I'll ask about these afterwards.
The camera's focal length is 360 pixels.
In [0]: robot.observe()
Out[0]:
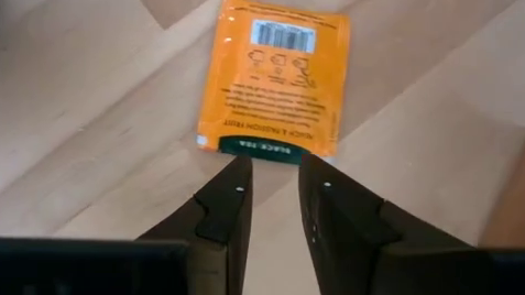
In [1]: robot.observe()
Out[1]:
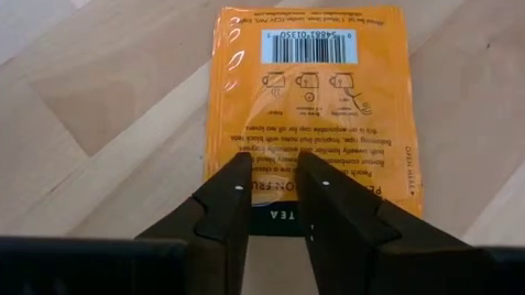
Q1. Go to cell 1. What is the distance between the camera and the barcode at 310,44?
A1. About 10 cm

